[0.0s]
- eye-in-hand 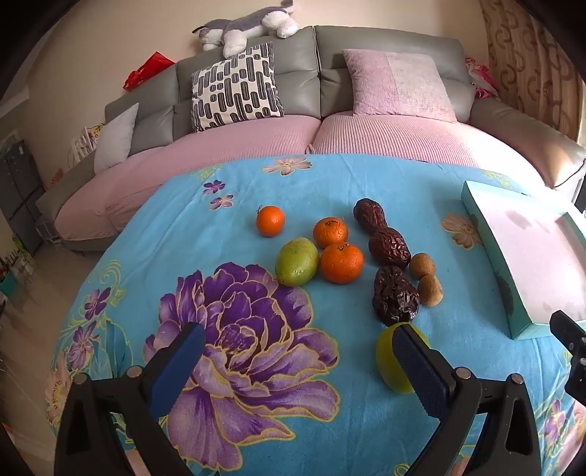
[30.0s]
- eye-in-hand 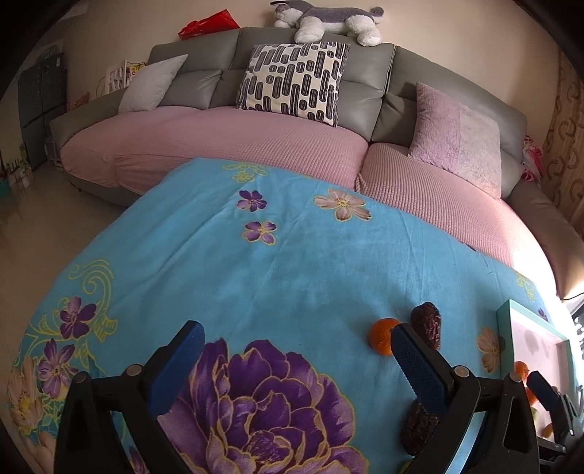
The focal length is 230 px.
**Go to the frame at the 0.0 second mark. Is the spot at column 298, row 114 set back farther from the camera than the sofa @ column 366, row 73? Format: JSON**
{"answer": true}

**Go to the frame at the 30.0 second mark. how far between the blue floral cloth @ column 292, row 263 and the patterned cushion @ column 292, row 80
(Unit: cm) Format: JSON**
{"answer_cm": 72.1}

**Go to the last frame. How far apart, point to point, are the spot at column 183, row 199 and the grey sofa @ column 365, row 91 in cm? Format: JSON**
{"answer_cm": 86.5}

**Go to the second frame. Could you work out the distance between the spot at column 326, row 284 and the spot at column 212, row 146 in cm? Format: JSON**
{"answer_cm": 43.7}

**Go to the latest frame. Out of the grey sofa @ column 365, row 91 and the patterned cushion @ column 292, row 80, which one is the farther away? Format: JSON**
{"answer": "grey sofa"}

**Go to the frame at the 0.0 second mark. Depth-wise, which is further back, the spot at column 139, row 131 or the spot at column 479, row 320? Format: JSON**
{"answer": "spot at column 139, row 131"}

